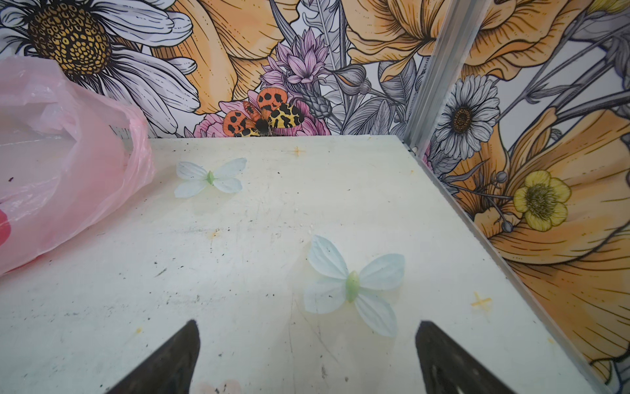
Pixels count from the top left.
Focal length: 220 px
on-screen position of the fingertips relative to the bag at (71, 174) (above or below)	below
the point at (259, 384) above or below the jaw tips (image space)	below
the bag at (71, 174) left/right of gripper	left
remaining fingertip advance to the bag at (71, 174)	13.2 centimeters
